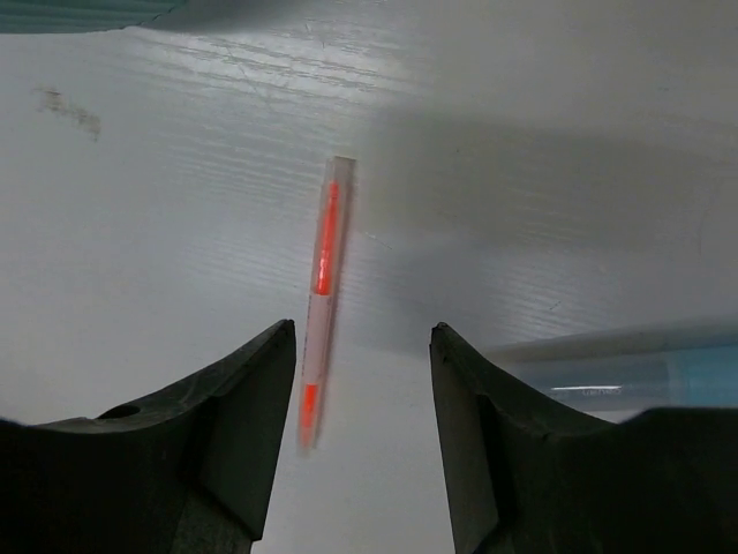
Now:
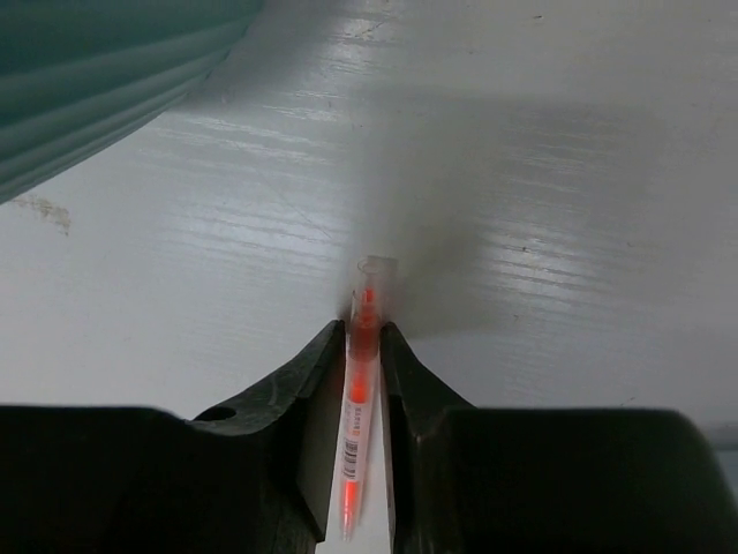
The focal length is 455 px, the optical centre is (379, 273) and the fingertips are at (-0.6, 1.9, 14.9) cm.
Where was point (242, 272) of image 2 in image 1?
[241, 177]
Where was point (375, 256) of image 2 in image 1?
[341, 157]
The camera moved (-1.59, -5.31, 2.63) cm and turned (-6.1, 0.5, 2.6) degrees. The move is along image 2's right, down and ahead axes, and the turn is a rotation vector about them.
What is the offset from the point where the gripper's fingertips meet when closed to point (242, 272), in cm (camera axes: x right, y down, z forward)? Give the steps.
Match in image 1: (241, 177)
Lens distortion: small
Without the rotation = (241, 177) rotated by (6.1, -0.5, -2.6) degrees = (227, 131)
Shift in y = 131 - 272 = -141 px
Pixels from centre = 131 - 273 = -142 px
Depth = (focal length * move down - pixels from centre * move ahead) / shift = (455 * (-5.31) - (-142) * 2.63) / (-141) = (-2416.05 - (-373.46)) / (-141) = -2042.59 / (-141) = 14.5 cm
Right of the camera = (x - centre x) * depth / focal length = (242 - 379) * 14.5 / 455 = -4.4 cm
Down from the camera = (y - centre y) * depth / focal length = (272 - 273) * 14.5 / 455 = 0.0 cm
Offset = (right, down, depth) - fingertips = (-4.4, 0.0, 14.5) - (-0.6, 1.9, 14.9) = (-3.8, -1.9, -0.4) cm
Between the fingers? maybe
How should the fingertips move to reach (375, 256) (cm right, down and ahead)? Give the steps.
Match in image 1: (341, 157)
Lens distortion: small
Without the rotation = (341, 157) rotated by (6.1, -0.5, -2.6) degrees = (329, 106)
Shift in y = 106 - 256 = -150 px
Pixels from centre = 106 - 273 = -167 px
Depth = (focal length * move down - pixels from centre * move ahead) / shift = (455 * (-5.31) - (-167) * 2.63) / (-150) = (-2416.05 - (-439.21)) / (-150) = -1976.84 / (-150) = 13.2 cm
Right of the camera = (x - centre x) * depth / focal length = (375 - 379) * 13.2 / 455 = -0.1 cm
Down from the camera = (y - centre y) * depth / focal length = (256 - 273) * 13.2 / 455 = -0.5 cm
Offset = (right, down, depth) - fingertips = (-0.1, -0.5, 13.2) - (-0.6, 1.9, 14.9) = (0.5, -2.4, -1.7) cm
Between the fingers? no
